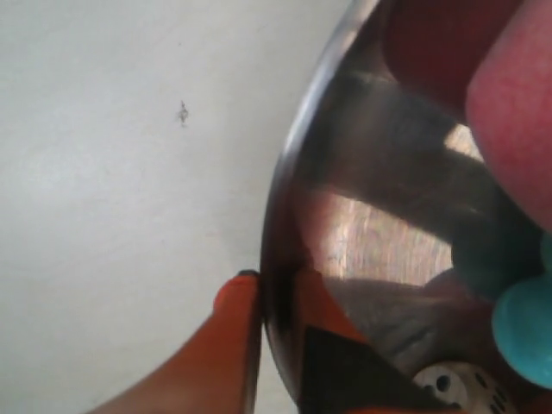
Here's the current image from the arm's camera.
Prompt: depth of pixel 189,196 relative to pixel 432,131, how much more
(Unit: centimeters) Reply in plain English.
Response: That's about 4.3 centimeters.

Prompt: What's the distance to pixel 145,108 from the camera position, in centimeters? Reply in plain English.
Response: I'd estimate 15.2 centimeters.

Prompt: In terms of distance from the camera, does pixel 367,118 exceed pixel 46,27? (yes/no)
Response: no

Prompt: How far are pixel 46,27 and pixel 145,108 from each other, in centimeters? Reply in plain English.
Response: Around 4.1 centimeters.

Prompt: I want to know how far pixel 218,167 is from pixel 189,196. (Unit: centimeters) Reply in plain English.
Response: Close to 1.6 centimeters.

Prompt: Give me the depth of pixel 218,167. (Unit: centimeters) Reply in plain English.
Response: It's 15.8 centimeters away.

Prompt: depth of pixel 90,159
(Unit: centimeters) Reply in plain English.
Response: Looks like 15.9 centimeters.

